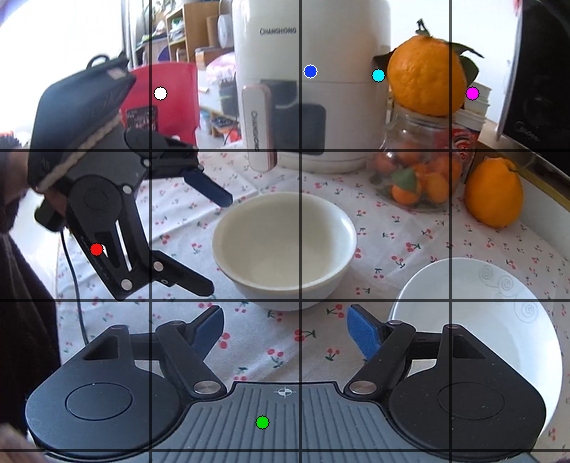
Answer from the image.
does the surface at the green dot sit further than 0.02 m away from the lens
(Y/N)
Y.
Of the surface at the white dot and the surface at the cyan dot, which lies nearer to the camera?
The surface at the cyan dot.
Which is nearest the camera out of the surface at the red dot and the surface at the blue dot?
The surface at the red dot.
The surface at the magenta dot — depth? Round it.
0.26 m.
